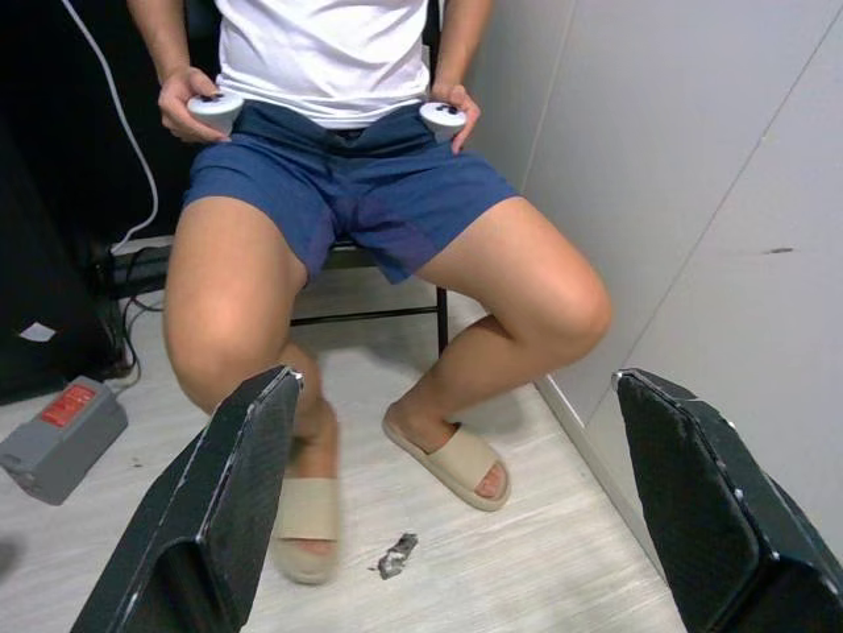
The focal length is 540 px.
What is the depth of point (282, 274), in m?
0.616
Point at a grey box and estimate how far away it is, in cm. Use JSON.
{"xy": [58, 435], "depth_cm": 81.6}
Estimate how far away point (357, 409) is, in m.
1.044
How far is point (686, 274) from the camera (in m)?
0.707
